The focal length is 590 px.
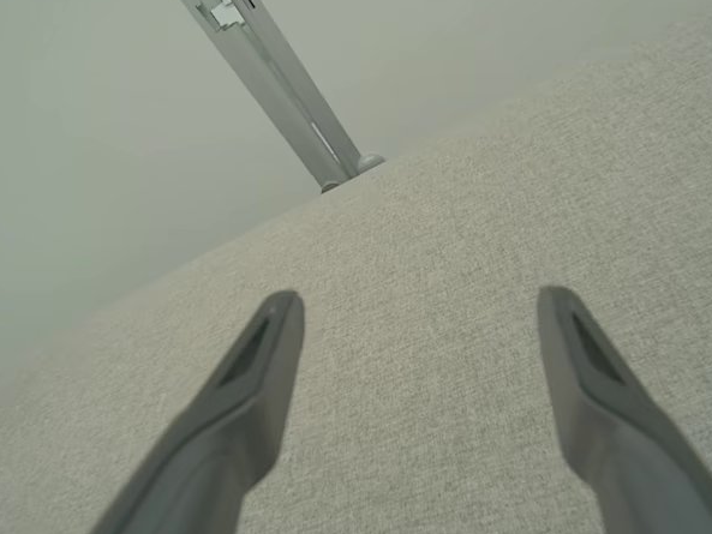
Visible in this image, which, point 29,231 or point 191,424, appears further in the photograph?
point 29,231

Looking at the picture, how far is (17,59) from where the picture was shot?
0.73 meters

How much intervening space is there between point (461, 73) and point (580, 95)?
0.39m

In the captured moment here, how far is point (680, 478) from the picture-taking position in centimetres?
6.6

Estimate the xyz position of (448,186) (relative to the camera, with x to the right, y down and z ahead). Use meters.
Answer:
(0.057, -0.049, 0.357)

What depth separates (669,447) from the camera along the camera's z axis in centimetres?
7.0

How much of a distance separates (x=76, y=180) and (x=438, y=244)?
26.43 inches

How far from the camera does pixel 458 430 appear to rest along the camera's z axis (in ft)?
0.73

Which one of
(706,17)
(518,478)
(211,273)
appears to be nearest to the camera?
(518,478)

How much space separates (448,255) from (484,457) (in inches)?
4.71

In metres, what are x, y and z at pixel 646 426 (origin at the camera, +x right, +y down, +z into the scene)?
(0.037, 0.020, 0.073)

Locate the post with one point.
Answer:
[231, 22]

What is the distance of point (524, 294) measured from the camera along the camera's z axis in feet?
0.83

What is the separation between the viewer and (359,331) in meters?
0.29

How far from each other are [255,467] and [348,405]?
0.590ft

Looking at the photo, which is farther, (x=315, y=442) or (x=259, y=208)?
(x=259, y=208)

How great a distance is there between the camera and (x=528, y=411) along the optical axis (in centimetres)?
21.1

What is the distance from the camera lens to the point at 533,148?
0.34 meters
